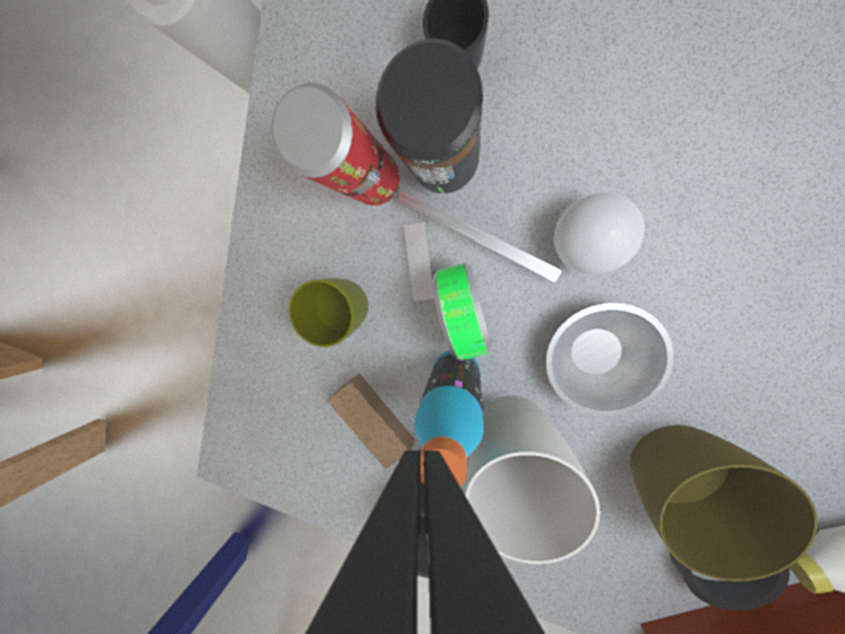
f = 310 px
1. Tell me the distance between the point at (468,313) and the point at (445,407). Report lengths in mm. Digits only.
73
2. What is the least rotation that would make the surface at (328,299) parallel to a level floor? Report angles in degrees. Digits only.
0
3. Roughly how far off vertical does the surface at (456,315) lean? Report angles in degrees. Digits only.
82
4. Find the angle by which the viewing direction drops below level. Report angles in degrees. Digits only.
75
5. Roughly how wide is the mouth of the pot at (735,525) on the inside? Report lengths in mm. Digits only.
106
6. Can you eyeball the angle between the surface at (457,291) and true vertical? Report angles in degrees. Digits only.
56
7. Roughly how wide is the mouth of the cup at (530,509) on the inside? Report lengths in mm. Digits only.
93
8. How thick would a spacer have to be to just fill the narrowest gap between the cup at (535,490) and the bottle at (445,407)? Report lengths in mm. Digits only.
13
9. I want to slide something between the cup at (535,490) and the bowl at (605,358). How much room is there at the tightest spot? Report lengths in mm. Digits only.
24
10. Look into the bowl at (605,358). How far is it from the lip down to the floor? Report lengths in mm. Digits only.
29
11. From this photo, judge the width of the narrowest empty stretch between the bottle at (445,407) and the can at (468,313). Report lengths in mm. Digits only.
6
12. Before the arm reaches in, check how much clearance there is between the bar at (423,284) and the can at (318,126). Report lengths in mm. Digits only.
29
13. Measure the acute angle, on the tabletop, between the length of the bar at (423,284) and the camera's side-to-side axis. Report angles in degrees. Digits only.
83
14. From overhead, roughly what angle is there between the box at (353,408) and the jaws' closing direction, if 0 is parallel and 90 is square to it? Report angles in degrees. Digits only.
50
